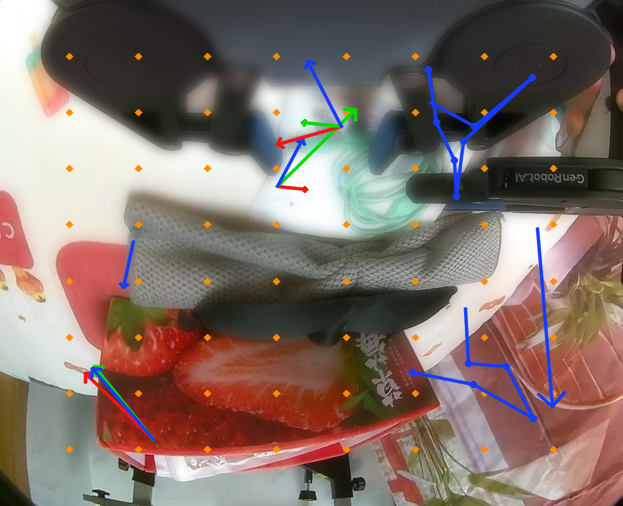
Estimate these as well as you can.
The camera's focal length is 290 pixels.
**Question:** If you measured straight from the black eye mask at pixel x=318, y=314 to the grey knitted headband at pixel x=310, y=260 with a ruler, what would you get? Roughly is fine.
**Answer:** The distance is about 37 mm.

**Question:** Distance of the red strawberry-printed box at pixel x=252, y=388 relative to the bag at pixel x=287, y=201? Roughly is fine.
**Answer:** 140 mm or so.

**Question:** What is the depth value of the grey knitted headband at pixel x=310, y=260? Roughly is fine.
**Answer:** It's about 191 mm away.

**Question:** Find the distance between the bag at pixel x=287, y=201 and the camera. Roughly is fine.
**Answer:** Approximately 183 mm.

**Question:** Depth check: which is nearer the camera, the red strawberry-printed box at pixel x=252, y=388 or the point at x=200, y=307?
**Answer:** It's the point at x=200, y=307.

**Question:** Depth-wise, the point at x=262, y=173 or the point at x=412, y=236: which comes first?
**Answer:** The point at x=262, y=173 is nearer.

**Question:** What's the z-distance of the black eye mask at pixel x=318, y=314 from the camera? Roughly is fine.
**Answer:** 188 mm.

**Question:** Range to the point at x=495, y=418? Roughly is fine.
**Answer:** The camera is 408 mm from the point at x=495, y=418.

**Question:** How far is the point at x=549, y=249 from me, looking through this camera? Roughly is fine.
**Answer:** Maybe 385 mm.

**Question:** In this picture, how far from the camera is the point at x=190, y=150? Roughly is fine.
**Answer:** Its depth is about 146 mm.

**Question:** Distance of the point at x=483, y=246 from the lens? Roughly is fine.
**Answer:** Approximately 209 mm.

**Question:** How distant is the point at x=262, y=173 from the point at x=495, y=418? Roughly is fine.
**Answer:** They're about 594 mm apart.

